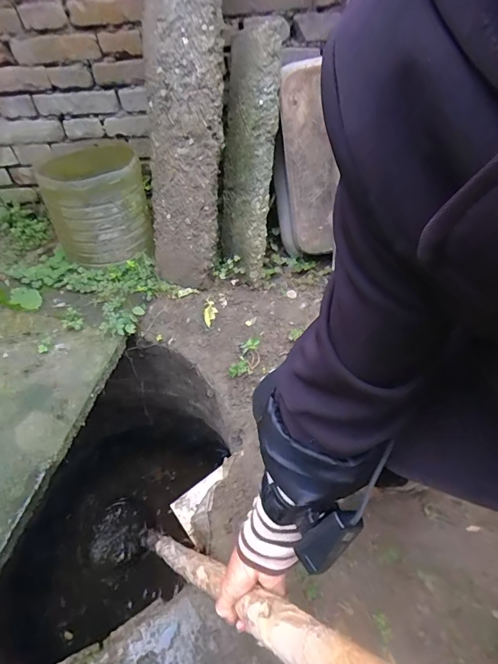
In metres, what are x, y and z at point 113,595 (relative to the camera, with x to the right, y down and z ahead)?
(-0.441, 0.855, 1.337)

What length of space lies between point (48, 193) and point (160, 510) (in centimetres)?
115.3

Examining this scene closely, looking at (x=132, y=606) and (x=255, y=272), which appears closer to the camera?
(x=255, y=272)

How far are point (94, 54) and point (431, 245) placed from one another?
3.418ft

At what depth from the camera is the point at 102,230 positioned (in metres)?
1.008

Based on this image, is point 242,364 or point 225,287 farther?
point 225,287

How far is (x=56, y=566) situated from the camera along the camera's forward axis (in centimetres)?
132.4

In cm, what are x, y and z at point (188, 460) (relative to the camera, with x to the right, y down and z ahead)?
(-24.6, 52.0, 166.5)

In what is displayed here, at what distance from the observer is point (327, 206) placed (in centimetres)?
99.8

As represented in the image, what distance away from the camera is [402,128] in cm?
15.8

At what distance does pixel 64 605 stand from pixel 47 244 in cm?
111.4

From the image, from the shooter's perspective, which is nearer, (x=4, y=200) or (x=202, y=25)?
(x=202, y=25)

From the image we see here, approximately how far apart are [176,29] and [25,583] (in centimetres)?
154.0

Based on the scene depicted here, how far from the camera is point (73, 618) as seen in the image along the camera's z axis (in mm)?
1275

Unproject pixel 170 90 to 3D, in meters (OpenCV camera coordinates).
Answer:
(-0.172, -0.529, 0.902)

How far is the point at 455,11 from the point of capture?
13.9 cm

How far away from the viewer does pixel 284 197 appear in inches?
42.65

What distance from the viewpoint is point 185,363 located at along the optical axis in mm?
1036

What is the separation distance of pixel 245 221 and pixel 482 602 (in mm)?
875

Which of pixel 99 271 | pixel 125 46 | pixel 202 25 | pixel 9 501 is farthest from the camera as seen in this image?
pixel 99 271

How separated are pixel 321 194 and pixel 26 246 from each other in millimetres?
865

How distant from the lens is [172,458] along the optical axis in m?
1.635

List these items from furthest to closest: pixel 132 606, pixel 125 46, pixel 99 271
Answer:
pixel 132 606 → pixel 99 271 → pixel 125 46
